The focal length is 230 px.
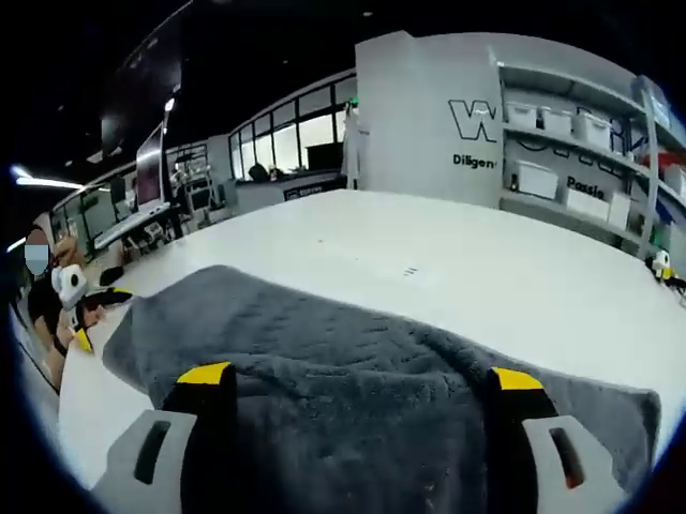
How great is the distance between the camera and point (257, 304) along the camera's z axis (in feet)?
0.845

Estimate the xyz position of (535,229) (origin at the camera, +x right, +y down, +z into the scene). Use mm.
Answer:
(524, -112, 506)

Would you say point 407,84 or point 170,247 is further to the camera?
point 407,84

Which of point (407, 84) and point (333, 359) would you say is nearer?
point (333, 359)

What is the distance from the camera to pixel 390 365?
6.79 inches

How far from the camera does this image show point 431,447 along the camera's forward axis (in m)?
0.108

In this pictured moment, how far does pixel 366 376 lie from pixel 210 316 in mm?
205

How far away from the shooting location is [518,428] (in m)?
0.054

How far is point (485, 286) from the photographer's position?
0.282 metres

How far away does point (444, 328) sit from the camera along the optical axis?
0.220 m

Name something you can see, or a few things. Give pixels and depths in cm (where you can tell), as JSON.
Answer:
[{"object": "shelves", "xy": [579, 161]}, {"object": "towel", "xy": [322, 364], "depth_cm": 17.7}]

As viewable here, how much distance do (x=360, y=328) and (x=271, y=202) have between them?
2.431m

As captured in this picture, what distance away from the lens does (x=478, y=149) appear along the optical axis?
1.892m

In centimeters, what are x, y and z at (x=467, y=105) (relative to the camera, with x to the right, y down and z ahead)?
(117.9, -171.6, 172.5)

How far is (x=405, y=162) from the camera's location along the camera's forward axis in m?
2.409

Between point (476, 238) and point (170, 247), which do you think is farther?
point (170, 247)

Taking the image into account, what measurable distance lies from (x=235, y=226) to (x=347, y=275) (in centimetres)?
50.1

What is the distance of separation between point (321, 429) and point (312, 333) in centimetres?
10.1
